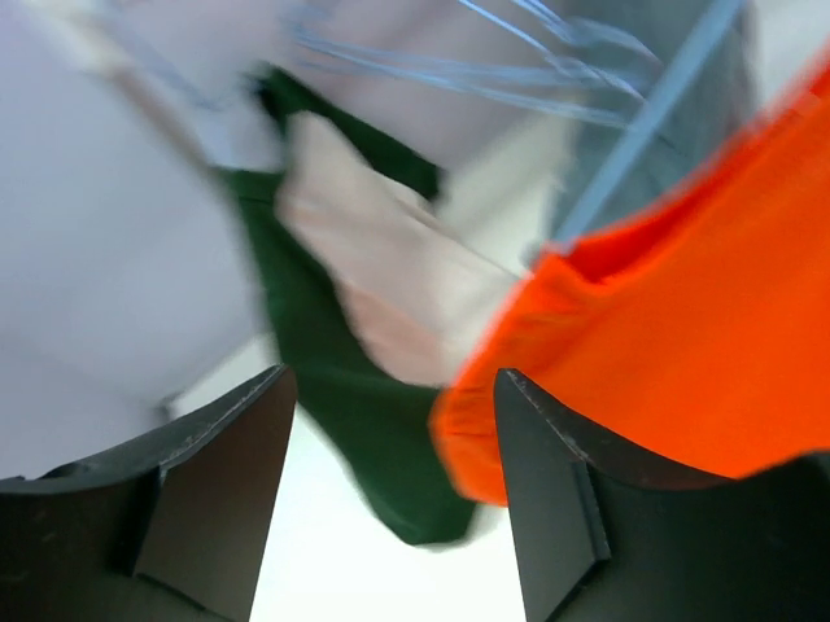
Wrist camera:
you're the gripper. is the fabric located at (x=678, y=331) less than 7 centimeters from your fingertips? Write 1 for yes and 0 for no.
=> 0
